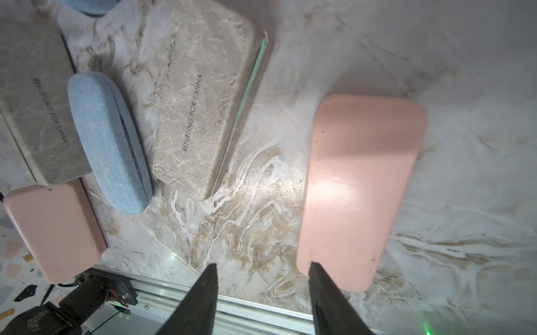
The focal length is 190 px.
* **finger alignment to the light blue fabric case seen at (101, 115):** left: 165mm, then up: 46mm
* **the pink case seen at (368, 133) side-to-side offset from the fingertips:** right: 68mm
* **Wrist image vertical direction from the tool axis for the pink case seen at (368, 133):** up
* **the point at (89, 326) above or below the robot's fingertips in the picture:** below
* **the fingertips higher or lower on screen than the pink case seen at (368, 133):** lower
